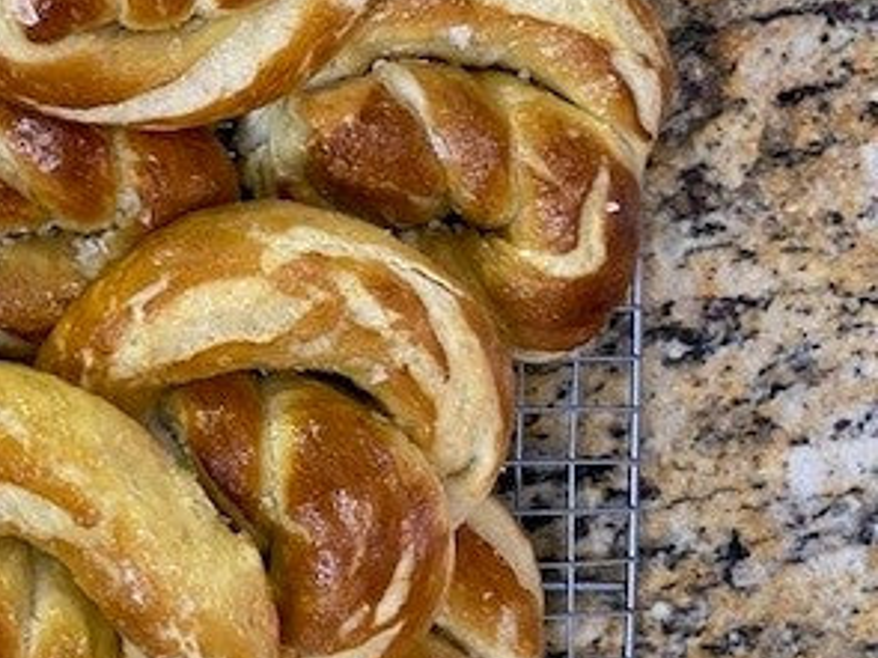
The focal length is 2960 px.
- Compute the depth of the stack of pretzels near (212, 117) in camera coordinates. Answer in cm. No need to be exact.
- The stack of pretzels near (212, 117) sits about 83 cm away.
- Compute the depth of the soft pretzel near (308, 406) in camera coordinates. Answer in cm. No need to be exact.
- The soft pretzel near (308, 406) sits about 83 cm away.
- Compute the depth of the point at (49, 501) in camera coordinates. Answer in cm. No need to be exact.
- The point at (49, 501) sits about 81 cm away.
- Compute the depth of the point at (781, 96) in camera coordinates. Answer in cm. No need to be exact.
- The point at (781, 96) sits about 94 cm away.
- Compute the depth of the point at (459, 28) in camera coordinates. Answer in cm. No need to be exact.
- The point at (459, 28) sits about 86 cm away.
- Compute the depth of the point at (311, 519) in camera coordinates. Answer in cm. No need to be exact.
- The point at (311, 519) sits about 81 cm away.
